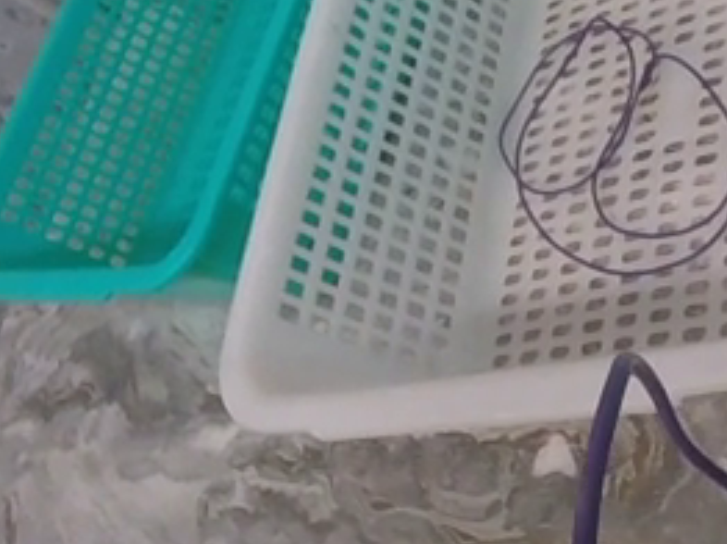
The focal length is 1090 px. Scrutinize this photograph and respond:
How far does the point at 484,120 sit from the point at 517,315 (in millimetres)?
103

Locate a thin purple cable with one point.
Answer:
(589, 517)

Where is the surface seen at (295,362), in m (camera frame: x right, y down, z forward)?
(-0.024, 0.034, 0.429)

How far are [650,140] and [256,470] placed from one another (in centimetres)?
25.7

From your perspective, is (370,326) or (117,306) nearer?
(370,326)

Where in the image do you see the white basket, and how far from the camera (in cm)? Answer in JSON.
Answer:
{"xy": [373, 112], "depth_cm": 48.3}

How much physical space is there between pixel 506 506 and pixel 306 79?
0.197 meters

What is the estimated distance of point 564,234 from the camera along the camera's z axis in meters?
0.463

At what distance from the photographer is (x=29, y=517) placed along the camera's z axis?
2.298ft

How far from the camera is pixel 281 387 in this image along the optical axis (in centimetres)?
41.6

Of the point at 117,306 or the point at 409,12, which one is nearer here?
the point at 409,12

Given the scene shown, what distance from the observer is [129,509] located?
0.628 meters

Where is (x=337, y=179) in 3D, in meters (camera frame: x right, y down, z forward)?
(-0.010, -0.039, 0.465)

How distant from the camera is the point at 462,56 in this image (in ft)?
1.695

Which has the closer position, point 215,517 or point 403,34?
point 403,34

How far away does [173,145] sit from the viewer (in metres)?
0.742

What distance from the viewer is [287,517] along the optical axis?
20.93 inches

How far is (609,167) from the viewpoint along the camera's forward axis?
0.462 metres

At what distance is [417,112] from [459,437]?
14.7 centimetres
